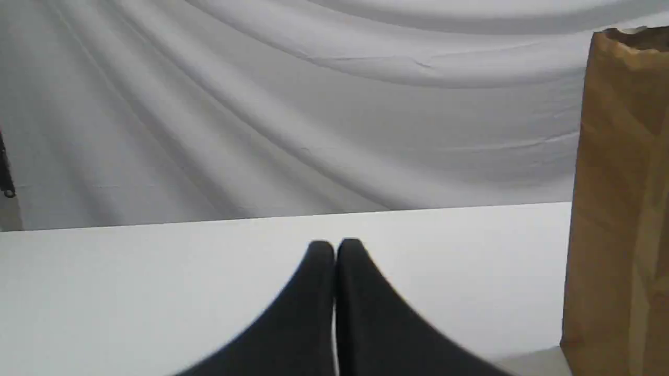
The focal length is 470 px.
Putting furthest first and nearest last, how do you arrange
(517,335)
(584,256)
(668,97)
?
(517,335) > (584,256) > (668,97)

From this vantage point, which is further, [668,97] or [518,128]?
[518,128]

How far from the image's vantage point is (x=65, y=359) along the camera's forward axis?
1.500ft

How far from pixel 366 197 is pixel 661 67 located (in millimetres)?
1040

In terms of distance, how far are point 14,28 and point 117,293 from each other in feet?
2.92

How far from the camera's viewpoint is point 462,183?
4.232 ft

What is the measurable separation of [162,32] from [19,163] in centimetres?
53.4

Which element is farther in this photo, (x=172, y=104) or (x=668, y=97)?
(x=172, y=104)

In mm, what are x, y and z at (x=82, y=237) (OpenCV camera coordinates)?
(-369, 116, 712)

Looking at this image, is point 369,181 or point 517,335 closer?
point 517,335

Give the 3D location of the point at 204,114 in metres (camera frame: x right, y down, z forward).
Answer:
(-0.318, -0.118, 1.205)

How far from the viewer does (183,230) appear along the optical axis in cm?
71.2

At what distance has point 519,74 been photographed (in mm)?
1147

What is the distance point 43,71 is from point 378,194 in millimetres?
902

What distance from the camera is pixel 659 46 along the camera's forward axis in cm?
34.7

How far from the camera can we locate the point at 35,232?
74.2cm

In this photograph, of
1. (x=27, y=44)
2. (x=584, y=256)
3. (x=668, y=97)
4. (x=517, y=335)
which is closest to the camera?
(x=668, y=97)

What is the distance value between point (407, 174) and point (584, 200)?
3.000 ft

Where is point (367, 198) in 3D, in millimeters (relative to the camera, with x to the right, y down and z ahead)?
(108, 105, 1312)

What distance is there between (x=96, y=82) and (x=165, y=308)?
83.5 cm

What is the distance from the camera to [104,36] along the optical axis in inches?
44.51

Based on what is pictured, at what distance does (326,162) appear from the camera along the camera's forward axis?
4.151 ft

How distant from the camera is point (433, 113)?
1.19 meters
